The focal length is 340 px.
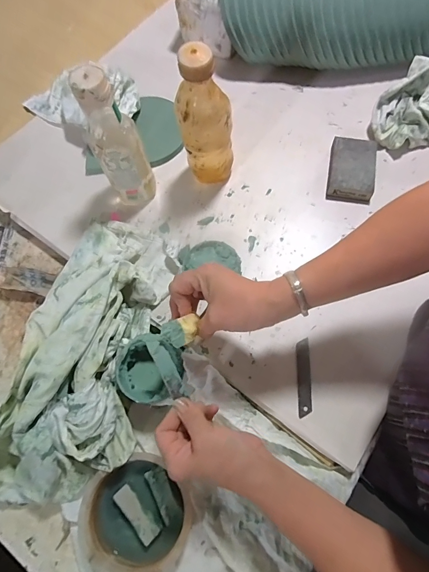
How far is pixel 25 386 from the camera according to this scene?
0.39 metres

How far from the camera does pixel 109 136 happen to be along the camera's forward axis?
446 millimetres

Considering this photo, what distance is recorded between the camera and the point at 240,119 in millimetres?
585

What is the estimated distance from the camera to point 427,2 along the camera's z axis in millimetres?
514

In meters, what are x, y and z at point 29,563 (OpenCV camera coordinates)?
(-0.219, 0.331, 0.425)

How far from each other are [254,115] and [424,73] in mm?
277

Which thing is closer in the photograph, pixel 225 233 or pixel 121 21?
pixel 225 233

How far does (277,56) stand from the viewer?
0.58 m

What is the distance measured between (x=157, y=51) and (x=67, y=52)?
0.613 feet

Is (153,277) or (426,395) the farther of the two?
(153,277)

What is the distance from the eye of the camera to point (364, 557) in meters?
0.30

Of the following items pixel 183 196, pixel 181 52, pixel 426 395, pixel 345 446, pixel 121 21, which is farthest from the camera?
pixel 121 21

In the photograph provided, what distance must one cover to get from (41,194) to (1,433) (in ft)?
1.19

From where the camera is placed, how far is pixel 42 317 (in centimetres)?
44.1

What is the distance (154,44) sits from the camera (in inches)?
26.67

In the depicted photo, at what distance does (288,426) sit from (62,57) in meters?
0.80

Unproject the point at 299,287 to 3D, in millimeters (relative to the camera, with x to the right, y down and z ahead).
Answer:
(83, 1, 320)

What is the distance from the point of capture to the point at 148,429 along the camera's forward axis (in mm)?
457

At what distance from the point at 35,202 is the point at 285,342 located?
1.484 ft

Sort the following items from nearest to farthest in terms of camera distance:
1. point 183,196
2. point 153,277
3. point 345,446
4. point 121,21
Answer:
point 345,446
point 153,277
point 183,196
point 121,21

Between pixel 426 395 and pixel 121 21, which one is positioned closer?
pixel 426 395

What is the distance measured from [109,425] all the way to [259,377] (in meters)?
0.19

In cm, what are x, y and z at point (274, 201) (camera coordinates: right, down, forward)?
(9.8, -13.7, 53.8)
